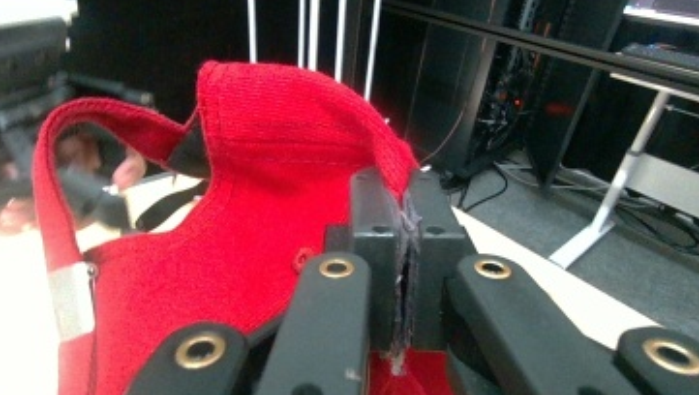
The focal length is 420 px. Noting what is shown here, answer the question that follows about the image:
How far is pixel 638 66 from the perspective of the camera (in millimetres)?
999

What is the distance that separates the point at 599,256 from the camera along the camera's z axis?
1638mm

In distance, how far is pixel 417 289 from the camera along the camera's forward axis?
8.3cm

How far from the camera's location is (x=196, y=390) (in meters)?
0.052

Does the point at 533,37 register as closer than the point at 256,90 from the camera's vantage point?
No

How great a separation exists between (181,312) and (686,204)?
6.107 feet

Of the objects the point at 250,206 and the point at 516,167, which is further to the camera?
the point at 516,167

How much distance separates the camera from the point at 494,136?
207.4 centimetres

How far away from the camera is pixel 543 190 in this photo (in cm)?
202.9

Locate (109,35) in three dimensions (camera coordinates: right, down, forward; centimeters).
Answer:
(-64.1, -43.2, 109.9)

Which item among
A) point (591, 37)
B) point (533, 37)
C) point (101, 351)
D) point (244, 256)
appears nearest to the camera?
point (101, 351)

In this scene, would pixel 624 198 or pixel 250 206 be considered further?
pixel 624 198

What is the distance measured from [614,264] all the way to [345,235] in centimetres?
184.1

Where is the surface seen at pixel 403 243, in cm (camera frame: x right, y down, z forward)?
(1.1, 0.9, 8.7)

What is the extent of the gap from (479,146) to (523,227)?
46.4cm

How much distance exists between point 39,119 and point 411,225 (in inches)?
10.18

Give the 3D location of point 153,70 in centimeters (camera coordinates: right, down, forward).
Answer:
(-57.9, -37.6, 122.7)

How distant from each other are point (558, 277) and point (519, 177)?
164.7cm

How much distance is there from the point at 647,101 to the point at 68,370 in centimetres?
226.3

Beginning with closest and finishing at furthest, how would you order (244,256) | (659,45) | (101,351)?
1. (101,351)
2. (244,256)
3. (659,45)

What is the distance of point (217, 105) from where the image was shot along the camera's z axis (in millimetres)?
141

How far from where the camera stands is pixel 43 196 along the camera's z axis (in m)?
0.129

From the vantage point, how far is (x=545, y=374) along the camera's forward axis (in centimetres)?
5.2
